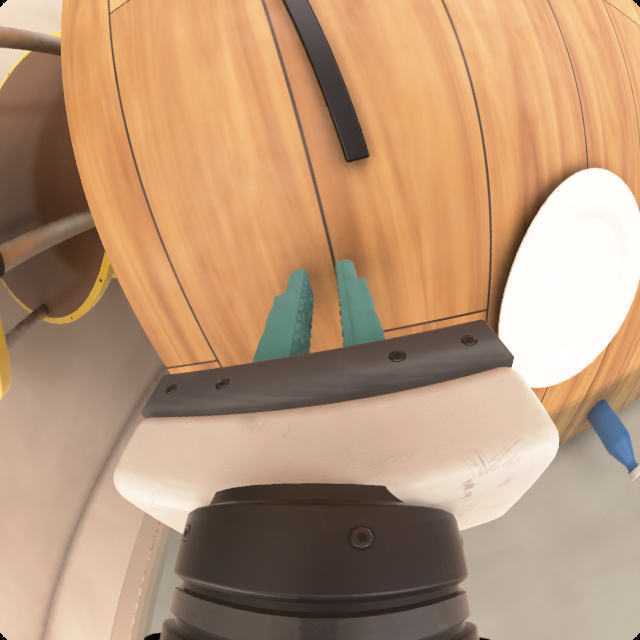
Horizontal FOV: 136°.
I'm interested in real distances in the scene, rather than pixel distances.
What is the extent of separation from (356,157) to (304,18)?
0.110 m

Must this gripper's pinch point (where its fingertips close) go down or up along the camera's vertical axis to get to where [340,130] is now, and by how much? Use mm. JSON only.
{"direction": "up", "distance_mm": 91}

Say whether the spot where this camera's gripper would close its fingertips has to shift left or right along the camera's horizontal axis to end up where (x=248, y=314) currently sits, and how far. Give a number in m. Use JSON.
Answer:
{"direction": "left", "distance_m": 0.063}

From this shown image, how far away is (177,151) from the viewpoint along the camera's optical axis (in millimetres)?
151

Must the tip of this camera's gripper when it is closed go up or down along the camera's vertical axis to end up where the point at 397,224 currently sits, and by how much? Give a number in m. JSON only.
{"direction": "up", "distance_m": 0.042}

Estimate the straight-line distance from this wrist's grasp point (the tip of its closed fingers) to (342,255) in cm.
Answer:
2.7

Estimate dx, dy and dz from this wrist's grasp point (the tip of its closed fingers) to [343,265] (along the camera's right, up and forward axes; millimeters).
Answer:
(12, 7, -19)

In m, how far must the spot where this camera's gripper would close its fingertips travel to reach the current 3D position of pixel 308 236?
0.035

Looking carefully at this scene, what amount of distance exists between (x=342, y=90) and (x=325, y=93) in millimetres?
11

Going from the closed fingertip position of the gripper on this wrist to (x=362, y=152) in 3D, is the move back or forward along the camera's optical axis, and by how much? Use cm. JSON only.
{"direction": "back", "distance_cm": 3.8}

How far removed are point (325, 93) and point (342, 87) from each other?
11 millimetres

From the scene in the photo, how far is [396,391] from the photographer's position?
0.198 ft

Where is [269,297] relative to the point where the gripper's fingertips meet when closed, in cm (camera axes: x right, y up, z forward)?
(-4.3, -0.9, 2.9)

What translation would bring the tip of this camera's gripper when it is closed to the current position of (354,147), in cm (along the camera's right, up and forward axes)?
(1.9, 8.1, -3.9)

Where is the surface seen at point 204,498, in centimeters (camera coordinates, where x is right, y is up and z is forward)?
(-2.4, -3.7, 4.4)

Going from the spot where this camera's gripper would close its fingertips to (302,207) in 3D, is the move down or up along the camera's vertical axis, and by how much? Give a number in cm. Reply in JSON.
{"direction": "up", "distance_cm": 5.1}

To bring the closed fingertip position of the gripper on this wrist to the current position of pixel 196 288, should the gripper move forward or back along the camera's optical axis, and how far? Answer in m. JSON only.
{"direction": "forward", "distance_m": 0.026}

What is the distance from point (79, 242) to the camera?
28.6 centimetres

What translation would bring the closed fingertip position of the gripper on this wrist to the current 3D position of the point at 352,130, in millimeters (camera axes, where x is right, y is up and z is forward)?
(17, 91, -45)

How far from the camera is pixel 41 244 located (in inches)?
6.55
